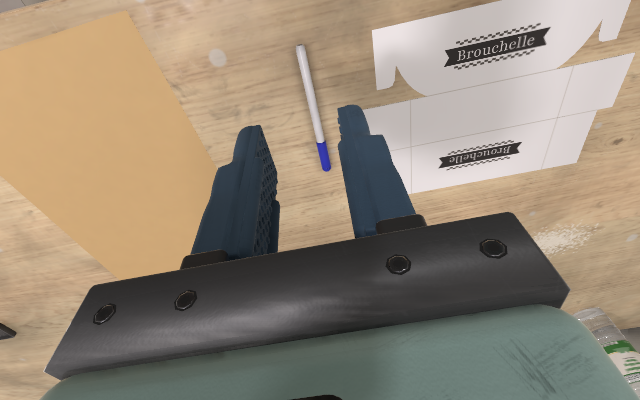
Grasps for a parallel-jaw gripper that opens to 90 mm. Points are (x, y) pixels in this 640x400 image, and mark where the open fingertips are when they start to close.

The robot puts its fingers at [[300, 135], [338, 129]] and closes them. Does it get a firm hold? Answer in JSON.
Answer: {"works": true}

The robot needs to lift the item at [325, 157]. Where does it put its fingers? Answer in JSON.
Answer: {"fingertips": [[299, 116], [330, 109]]}

